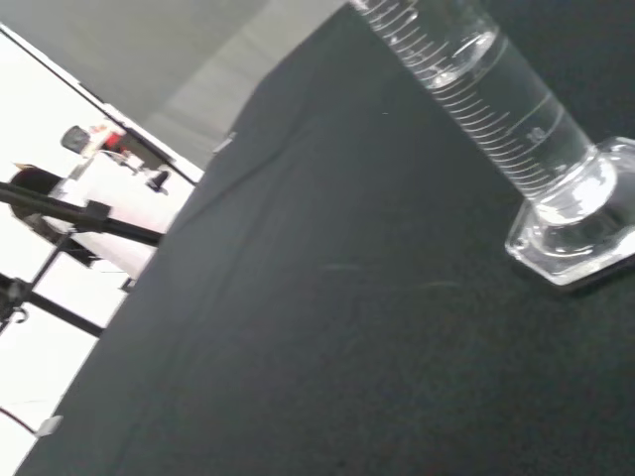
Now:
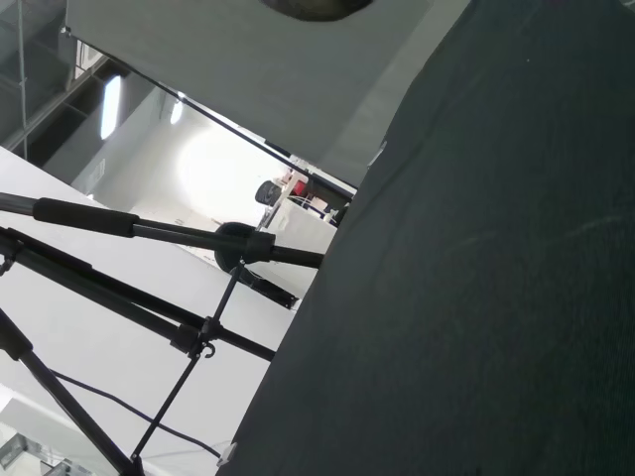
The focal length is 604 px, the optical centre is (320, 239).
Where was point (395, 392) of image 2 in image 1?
[257, 390]
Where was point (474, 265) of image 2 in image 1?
[335, 291]
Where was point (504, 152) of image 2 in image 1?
[363, 194]
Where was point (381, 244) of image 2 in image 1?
[235, 244]
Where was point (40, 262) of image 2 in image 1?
out of view
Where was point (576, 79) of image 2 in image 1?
[427, 152]
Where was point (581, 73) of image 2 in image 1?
[432, 148]
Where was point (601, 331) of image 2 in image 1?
[438, 370]
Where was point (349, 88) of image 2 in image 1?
[188, 55]
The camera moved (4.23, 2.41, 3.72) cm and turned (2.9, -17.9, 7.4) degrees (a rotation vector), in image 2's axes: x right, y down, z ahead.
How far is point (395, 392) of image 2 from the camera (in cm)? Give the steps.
Match in image 1: (257, 390)
Lens distortion: small
Corrected for the turn = (257, 390) rotated by (-2.9, 17.9, -7.4) degrees = (471, 421)
Parallax in x = 471 - 395 = 76 px
Pixels from centre = 471 - 320 = 151 px
Depth = (focal length * move right - pixels from centre * move ahead) / parallax = (604 * 4.23 - 151 * 3.72) / 76 = (2554.92 - 561.72) / 76 = 1993.2 / 76 = 26.2 cm
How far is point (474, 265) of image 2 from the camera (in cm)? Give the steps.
Match in image 1: (335, 291)
Lens distortion: small
Corrected for the turn = (335, 291) rotated by (-2.9, 17.9, -7.4) degrees = (541, 311)
Parallax in x = 541 - 474 = 67 px
Pixels from centre = 541 - 320 = 221 px
Depth = (focal length * move right - pixels from centre * move ahead) / parallax = (604 * 4.23 - 221 * 3.72) / 67 = (2554.92 - 822.12) / 67 = 1732.8 / 67 = 25.9 cm
